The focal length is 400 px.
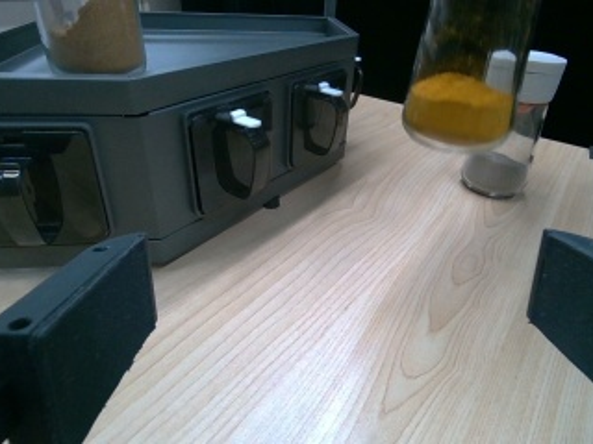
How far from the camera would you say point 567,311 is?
90 mm

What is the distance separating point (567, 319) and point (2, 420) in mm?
109

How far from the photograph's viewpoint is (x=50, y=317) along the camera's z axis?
6.3 centimetres

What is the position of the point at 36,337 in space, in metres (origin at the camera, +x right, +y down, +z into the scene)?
(-0.038, 0.017, 0.059)

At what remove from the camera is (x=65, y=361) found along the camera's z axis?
6.5 cm

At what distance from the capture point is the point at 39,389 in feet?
0.200

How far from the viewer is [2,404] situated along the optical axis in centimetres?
5.9

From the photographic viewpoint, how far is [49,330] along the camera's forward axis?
61 millimetres

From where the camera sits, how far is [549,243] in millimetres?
93

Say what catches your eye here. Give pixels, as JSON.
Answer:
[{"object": "lifted jar", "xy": [466, 84]}]

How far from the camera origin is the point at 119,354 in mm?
83

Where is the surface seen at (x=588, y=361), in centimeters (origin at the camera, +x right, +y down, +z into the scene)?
(6.3, 3.0, 8.6)
